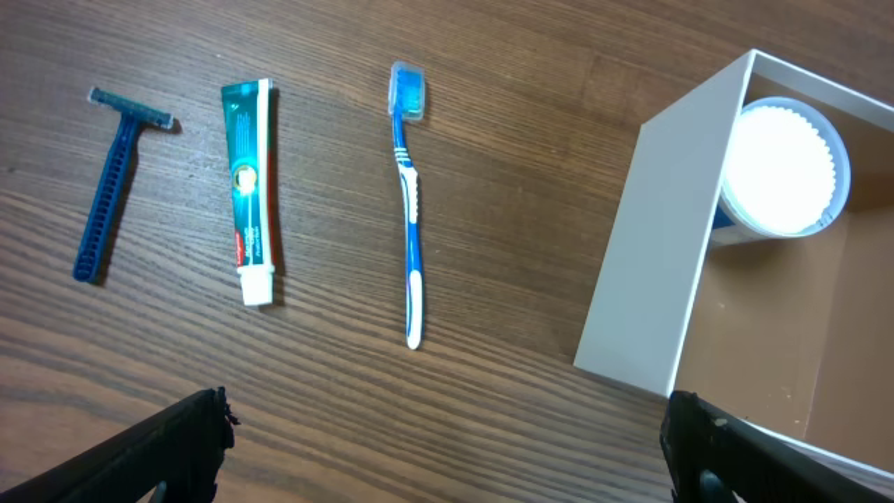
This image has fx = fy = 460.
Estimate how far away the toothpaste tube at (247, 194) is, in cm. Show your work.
Physical size ≈ 14.3 cm
Opposite edges: (246, 83), (248, 305)
Size in pixels = √((248 − 246)² + (305 − 83)²) = 222 px
Distance from the camera = focal length × physical size / size in pixels = 460 × 14.3 / 222 = 29.6 cm
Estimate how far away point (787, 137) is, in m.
0.251
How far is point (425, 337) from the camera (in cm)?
29.4
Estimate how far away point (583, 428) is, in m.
0.300
